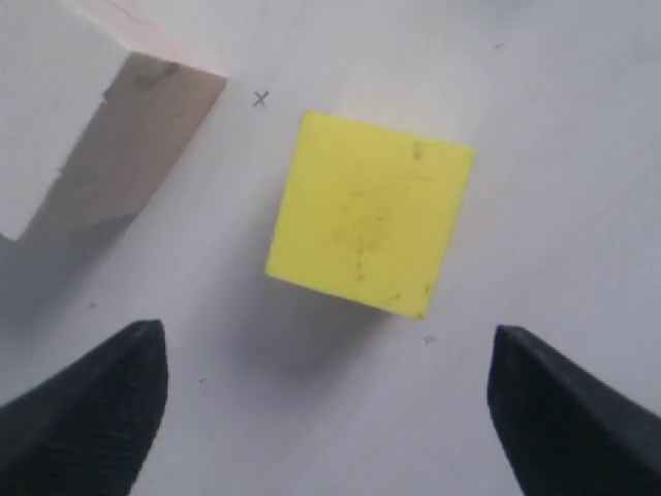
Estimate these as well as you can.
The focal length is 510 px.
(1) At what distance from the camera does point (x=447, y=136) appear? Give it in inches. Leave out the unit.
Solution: 8.7
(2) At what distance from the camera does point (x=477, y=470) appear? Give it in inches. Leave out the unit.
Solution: 9.5
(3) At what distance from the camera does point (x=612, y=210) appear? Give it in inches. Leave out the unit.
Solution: 8.4
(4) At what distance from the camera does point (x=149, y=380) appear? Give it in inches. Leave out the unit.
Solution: 4.3
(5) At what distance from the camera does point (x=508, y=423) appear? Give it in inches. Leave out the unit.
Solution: 4.3
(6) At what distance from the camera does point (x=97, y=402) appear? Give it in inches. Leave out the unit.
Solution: 3.4
